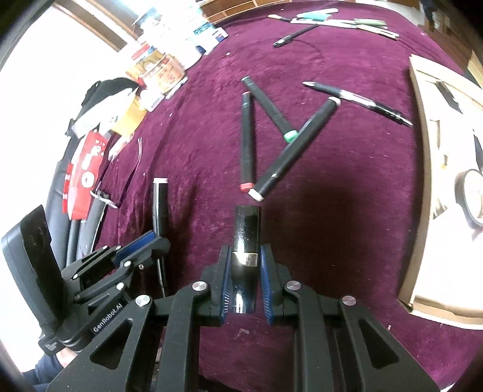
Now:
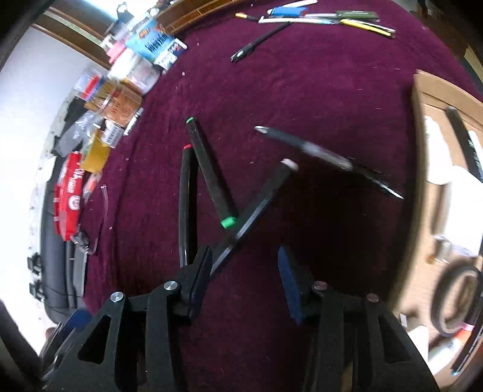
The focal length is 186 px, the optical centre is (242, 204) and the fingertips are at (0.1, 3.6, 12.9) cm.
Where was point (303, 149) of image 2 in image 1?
[342, 95]
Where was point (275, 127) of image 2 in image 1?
[319, 83]
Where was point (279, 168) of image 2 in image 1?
[327, 102]
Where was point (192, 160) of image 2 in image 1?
[251, 102]
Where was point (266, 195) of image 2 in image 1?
[321, 116]
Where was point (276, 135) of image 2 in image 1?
[320, 86]
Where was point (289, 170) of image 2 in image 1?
[335, 103]
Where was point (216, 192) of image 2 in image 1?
[278, 117]
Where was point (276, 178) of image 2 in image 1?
[327, 106]
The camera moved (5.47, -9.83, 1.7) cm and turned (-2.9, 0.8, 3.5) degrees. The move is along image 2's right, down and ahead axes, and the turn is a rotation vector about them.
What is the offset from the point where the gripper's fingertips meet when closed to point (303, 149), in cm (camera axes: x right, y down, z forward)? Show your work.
Same point in image 1: (342, 95)
Lens distortion: too large to triangulate
Depth by eye ≈ 14.6 cm
Right of the camera ≈ 5.1 cm
Down from the camera ≈ -4.6 cm
Offset = (right, down, depth) - fingertips = (5.1, -4.6, 14.6) - (0.1, 3.6, 12.9) = (5.0, -8.2, 1.7) cm
Between the fingers? no
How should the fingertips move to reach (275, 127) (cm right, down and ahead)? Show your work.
Same point in image 1: (319, 83)
Lens distortion: too large to triangulate
Depth by eye ≈ 17.0 cm
Right of the camera ≈ 3.2 cm
Down from the camera ≈ -7.5 cm
Offset = (right, down, depth) - fingertips = (3.2, -7.5, 17.0) - (0.1, 3.6, 12.9) = (3.1, -11.1, 4.1) cm
Between the fingers? no
